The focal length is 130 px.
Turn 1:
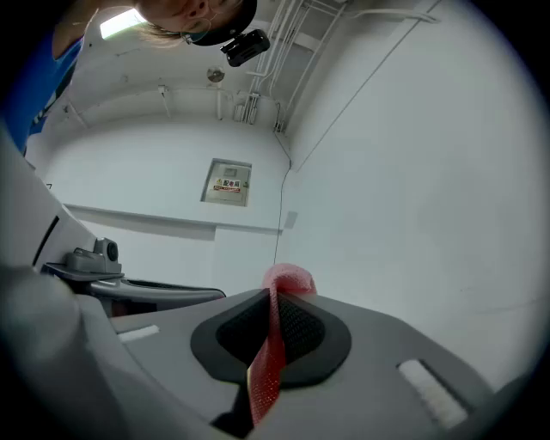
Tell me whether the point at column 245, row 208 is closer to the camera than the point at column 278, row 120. Yes
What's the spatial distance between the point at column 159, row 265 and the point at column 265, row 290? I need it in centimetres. Approximately 152 cm
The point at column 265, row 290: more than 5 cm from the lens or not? Yes
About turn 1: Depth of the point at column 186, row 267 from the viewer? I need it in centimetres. Approximately 111 cm
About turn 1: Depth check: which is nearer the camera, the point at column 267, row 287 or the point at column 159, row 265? The point at column 267, row 287
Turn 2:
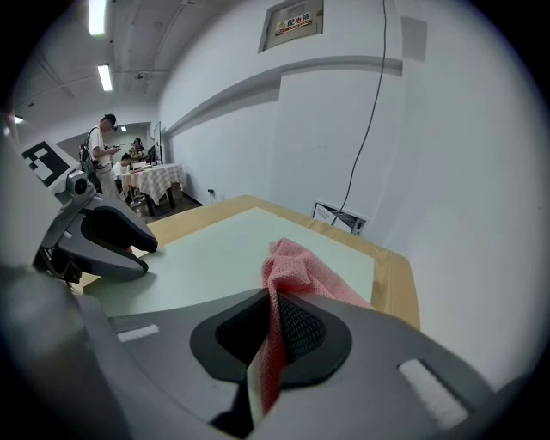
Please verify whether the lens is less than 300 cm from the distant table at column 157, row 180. Yes
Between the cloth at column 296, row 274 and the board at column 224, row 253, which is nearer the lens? The cloth
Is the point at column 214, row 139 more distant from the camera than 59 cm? Yes
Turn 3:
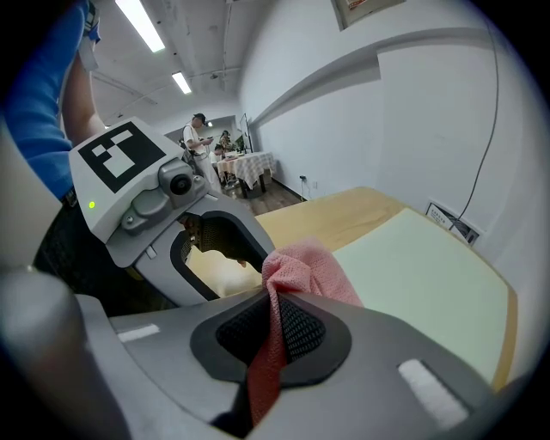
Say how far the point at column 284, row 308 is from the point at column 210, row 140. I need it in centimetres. Approximately 259 cm
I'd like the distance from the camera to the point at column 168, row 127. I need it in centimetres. Approximately 266 cm
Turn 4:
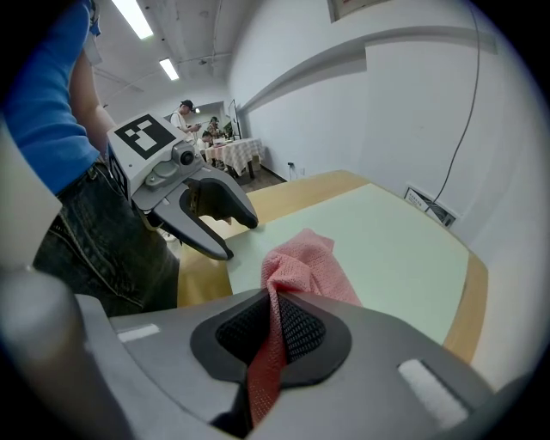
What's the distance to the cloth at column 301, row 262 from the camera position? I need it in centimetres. Approximately 12 cm
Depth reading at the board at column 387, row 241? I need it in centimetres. Approximately 13 cm
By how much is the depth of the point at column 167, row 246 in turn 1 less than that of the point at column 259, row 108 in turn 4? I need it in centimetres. 81 cm
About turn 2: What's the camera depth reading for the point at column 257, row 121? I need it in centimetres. Approximately 89 cm
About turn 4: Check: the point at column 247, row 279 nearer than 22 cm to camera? Yes
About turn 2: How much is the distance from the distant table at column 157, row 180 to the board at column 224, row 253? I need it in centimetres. Approximately 207 cm
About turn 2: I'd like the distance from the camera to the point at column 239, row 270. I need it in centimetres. Approximately 13 cm
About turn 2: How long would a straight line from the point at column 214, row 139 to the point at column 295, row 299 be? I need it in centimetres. Approximately 174 cm
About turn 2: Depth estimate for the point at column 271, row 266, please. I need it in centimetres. Approximately 12 cm
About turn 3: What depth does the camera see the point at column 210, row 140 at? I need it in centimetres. Approximately 190 cm
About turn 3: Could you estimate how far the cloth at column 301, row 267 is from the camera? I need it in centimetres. Approximately 11 cm
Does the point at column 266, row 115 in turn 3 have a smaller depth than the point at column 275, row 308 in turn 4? No
